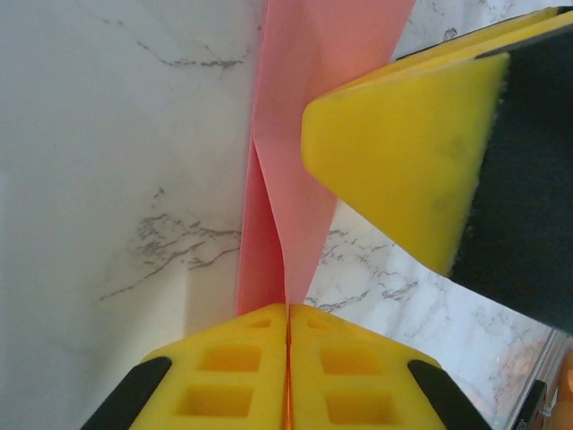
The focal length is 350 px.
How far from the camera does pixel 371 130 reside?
6.3 centimetres

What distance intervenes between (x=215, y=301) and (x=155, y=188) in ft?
0.098

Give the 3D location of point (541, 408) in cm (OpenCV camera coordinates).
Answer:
(28.5, 21.7, 38.7)

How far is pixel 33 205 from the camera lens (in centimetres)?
5.5

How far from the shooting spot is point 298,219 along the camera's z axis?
0.311 ft

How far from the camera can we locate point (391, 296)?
0.456ft

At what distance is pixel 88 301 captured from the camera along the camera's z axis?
0.062 m

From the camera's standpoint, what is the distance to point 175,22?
0.067m

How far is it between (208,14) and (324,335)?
0.070 meters

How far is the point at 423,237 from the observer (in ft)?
0.197

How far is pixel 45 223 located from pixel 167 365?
32 mm

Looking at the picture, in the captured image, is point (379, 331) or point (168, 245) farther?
point (379, 331)

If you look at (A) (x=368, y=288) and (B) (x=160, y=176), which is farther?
(A) (x=368, y=288)

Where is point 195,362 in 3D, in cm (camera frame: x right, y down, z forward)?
(-1.6, 2.7, 6.3)

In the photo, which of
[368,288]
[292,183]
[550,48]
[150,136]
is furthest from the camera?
[368,288]

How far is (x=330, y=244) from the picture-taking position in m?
0.108

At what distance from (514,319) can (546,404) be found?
0.245 meters
